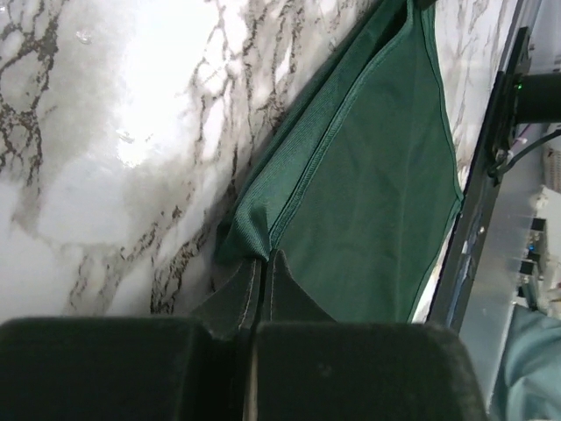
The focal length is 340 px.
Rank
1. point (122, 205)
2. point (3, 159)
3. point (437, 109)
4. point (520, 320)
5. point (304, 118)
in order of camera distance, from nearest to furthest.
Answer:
point (3, 159) < point (122, 205) < point (304, 118) < point (437, 109) < point (520, 320)

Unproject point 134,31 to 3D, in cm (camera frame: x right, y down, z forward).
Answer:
(-4.6, -5.7, 10.6)

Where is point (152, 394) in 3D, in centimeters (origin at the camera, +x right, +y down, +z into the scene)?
(-1.2, 1.6, 3.0)

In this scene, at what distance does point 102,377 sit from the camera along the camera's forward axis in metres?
0.03

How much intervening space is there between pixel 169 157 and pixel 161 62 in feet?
0.10

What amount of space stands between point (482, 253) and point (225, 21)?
488 mm

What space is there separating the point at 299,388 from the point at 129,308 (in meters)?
0.10

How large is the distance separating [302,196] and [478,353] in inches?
22.52

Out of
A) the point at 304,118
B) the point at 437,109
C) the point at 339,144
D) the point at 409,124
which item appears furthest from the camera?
the point at 437,109

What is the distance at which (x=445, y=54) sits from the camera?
0.29 m

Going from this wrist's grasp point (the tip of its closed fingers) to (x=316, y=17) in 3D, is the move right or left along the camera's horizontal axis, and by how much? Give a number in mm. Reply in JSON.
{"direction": "right", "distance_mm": 22}

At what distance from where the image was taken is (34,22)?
3.45 inches

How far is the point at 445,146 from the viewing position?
12.23 inches

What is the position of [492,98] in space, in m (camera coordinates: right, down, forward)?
(0.256, -0.142, 0.415)

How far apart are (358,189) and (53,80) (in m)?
0.16

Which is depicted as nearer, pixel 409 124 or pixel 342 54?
pixel 342 54

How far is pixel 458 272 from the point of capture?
0.42 m

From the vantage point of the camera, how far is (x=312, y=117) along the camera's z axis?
6.62 inches

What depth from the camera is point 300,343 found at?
0.03m

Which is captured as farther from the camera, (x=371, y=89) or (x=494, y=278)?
(x=494, y=278)

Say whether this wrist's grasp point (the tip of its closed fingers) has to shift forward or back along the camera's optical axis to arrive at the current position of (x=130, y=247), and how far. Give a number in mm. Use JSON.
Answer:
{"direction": "back", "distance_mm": 34}

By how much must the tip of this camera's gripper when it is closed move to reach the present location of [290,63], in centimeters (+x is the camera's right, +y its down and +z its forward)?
(1.0, -8.8, 0.7)

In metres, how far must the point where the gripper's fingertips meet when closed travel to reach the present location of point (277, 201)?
0.03

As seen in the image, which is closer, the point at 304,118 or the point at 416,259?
the point at 304,118

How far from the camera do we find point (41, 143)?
0.303 feet

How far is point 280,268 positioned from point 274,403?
89 mm

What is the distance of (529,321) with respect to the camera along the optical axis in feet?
3.08
